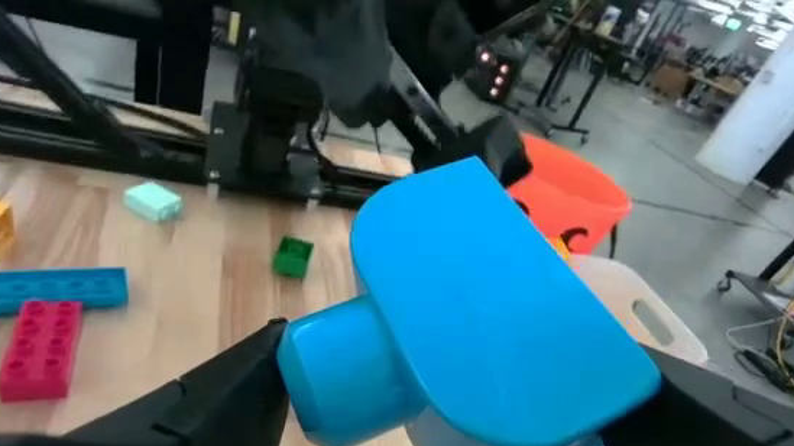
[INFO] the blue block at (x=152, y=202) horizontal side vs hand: Left
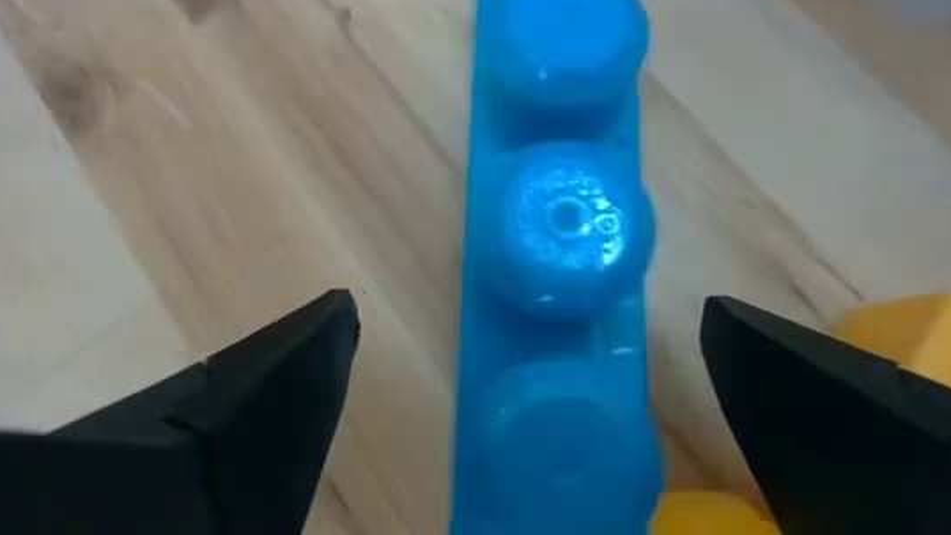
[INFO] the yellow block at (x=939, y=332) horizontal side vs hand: Right
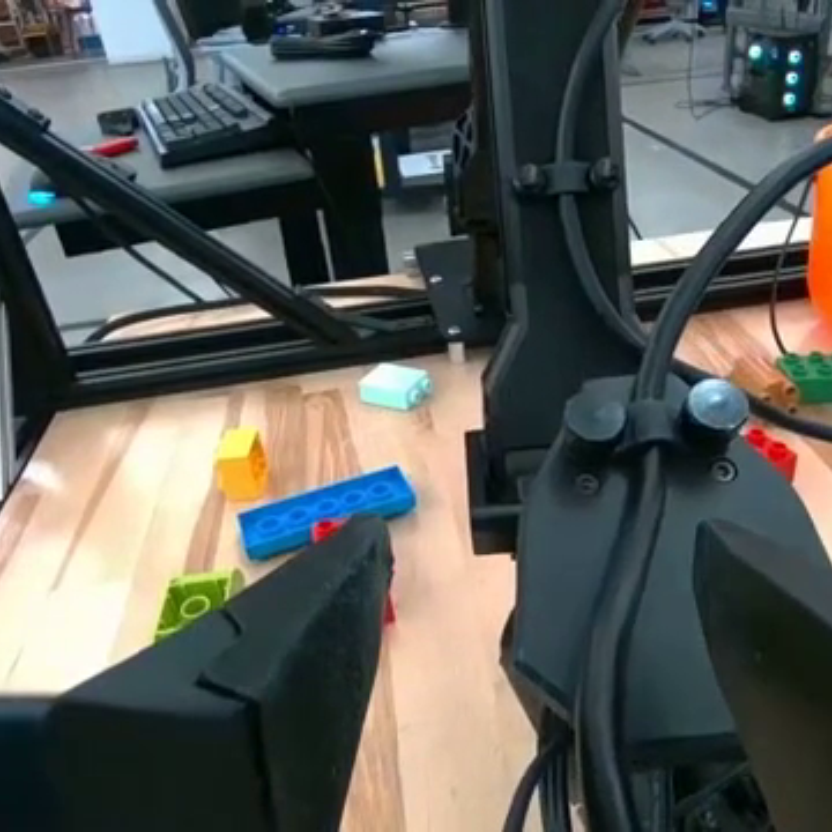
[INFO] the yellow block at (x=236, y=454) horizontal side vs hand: Left
